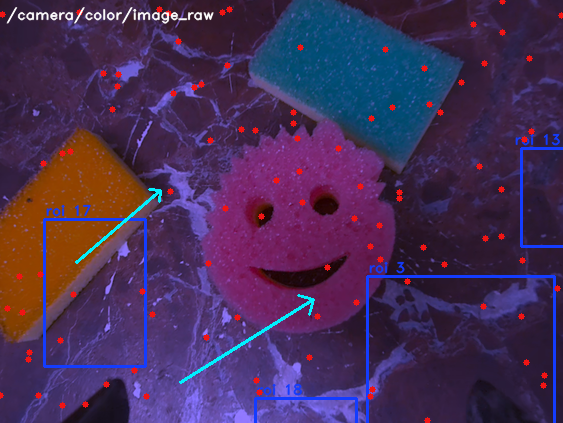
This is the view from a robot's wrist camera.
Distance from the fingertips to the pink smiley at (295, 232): 9.0 cm.
